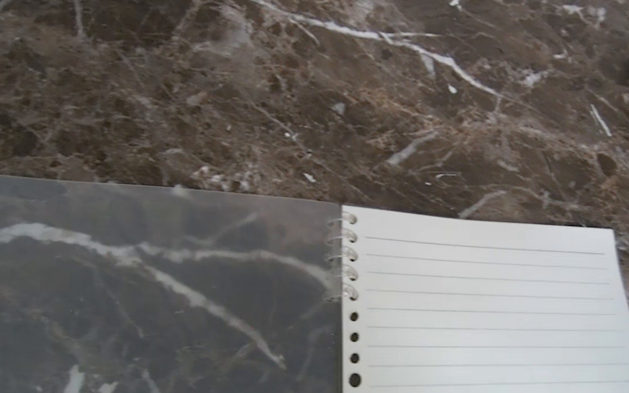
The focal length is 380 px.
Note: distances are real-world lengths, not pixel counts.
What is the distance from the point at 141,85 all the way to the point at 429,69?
0.18 m

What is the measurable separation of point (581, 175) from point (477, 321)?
13.4 centimetres

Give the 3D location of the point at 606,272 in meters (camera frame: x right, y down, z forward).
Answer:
(0.185, 0.045, 0.224)

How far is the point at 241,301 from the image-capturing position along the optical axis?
0.19 metres

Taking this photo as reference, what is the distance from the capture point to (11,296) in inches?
6.83

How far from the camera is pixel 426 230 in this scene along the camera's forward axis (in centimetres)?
21.6

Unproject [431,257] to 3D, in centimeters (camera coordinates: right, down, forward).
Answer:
(6.7, 3.3, 21.0)

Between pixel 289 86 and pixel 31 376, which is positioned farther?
pixel 289 86

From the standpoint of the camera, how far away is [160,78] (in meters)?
0.23

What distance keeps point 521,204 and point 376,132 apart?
0.335 feet

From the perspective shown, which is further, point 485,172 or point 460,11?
point 460,11

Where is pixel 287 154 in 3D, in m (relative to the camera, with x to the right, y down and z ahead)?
(-0.015, -0.021, 0.224)

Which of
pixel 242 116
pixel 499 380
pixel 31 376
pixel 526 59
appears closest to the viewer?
pixel 31 376

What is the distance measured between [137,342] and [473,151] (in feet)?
0.71

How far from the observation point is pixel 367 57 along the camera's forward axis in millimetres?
264

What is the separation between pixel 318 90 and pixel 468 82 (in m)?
0.11

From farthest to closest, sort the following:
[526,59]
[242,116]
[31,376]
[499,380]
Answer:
1. [526,59]
2. [242,116]
3. [499,380]
4. [31,376]

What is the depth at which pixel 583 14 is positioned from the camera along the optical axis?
32.1cm

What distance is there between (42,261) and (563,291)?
0.28 meters

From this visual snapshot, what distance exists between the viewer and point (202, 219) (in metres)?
0.20

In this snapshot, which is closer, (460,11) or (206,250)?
(206,250)

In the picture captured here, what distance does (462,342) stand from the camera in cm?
19.2

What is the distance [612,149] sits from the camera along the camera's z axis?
0.875 feet
